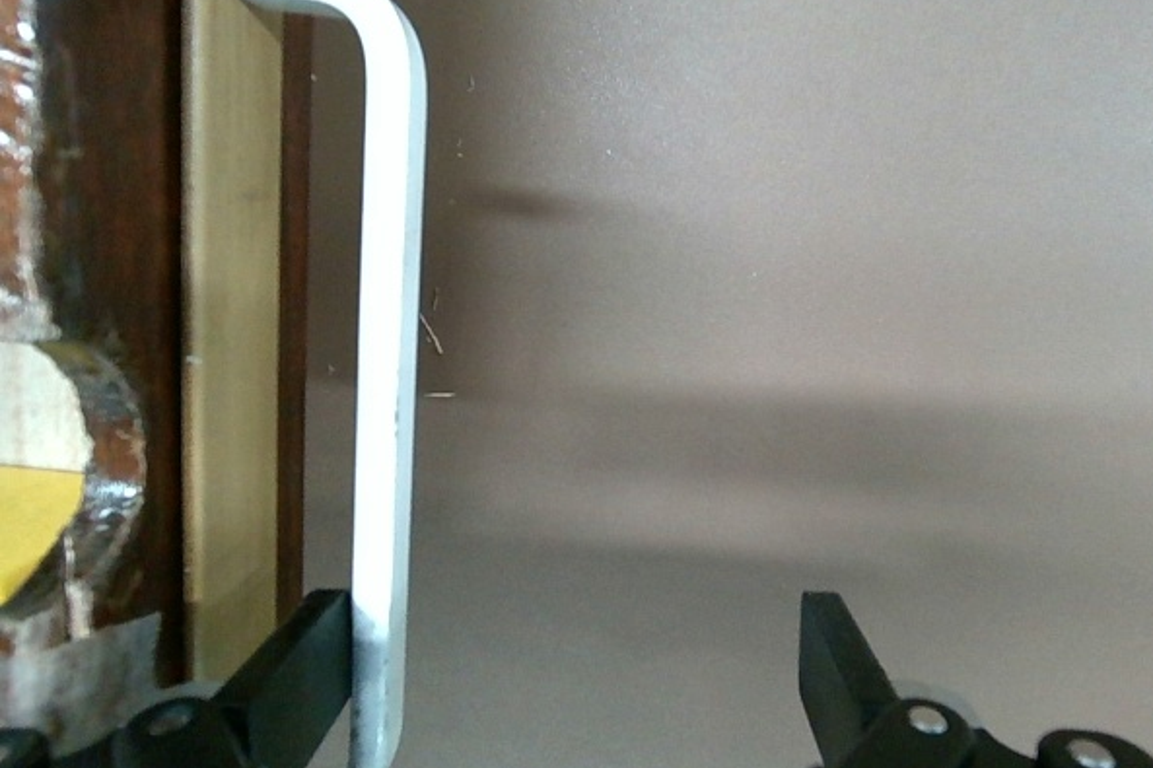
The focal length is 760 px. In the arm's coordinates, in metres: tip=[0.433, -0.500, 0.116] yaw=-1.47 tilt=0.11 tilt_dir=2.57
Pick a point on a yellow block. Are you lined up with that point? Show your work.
Yellow block: pixel (41, 500)
Where the gripper would land: (623, 430)
Offset right in the image ≈ -0.079 m
Offset up in the image ≈ 0.042 m, after correcting for the viewing angle (in raw pixels, the point is below the landing spot)
Image right, in the arm's axes = (cos(yaw), sin(yaw)) = (cos(-1.47), sin(-1.47)) = (0.101, -0.995)
Image up, in the arm's axes = (-sin(yaw), cos(yaw)) = (0.995, 0.101)
Move = offset right × image right + offset up × image up = -0.079 × (0.101, -0.995) + 0.042 × (0.995, 0.101) = (0.034, 0.083) m
Goal = tip + move = (0.433, -0.500) + (0.034, 0.083) = (0.467, -0.417) m
Length of the move = √(0.034² + 0.083²) = 0.090 m
Lined up (within 0.02 m)? 0.090 ≥ 0.02, so no
